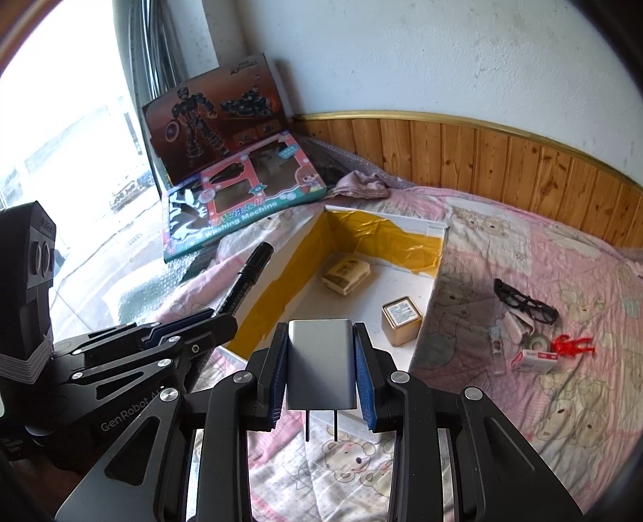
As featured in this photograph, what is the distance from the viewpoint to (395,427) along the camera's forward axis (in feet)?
0.22

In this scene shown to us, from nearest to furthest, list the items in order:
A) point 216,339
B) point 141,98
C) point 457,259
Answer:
point 216,339 → point 457,259 → point 141,98

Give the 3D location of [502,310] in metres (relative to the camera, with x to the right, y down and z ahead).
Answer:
(0.316, 0.077, 0.336)

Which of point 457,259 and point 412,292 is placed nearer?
point 412,292

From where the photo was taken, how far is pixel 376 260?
0.47 m

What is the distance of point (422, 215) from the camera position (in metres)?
0.57

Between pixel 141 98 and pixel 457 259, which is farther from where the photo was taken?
pixel 141 98

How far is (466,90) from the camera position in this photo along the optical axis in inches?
15.99

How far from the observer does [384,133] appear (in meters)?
0.63

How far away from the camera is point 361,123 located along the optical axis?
64.3 centimetres

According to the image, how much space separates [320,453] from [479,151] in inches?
27.99

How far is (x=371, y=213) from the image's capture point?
402 mm

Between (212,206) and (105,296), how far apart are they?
0.46 m

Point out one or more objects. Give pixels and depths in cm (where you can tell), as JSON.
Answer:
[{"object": "tape roll", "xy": [536, 341]}, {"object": "small white-and-red box", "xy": [536, 361]}, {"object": "grey plug adapter", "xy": [321, 361], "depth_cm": 10.1}, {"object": "marker", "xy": [247, 281], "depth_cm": 17.7}]

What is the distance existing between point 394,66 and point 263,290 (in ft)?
2.08

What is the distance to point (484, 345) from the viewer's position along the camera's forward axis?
0.30m

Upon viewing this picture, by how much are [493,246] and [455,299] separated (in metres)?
0.20

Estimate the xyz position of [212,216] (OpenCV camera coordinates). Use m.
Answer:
(-0.290, -0.137, 0.629)
